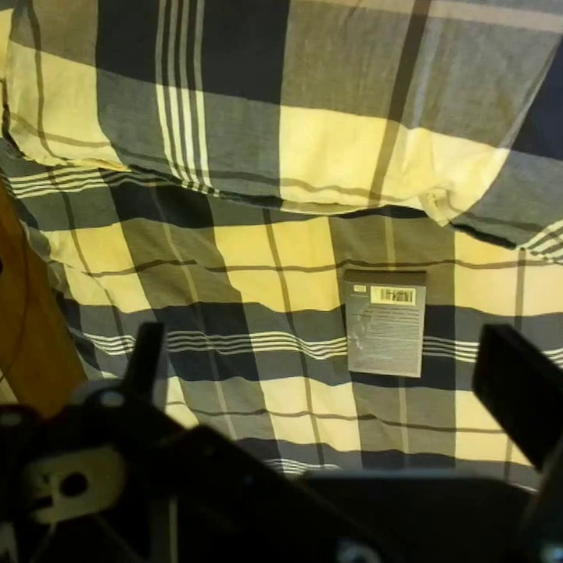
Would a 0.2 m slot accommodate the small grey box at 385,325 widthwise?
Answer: Yes
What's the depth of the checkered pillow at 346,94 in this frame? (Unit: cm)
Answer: About 37.9 cm
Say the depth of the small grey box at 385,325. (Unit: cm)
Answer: About 80.9 cm
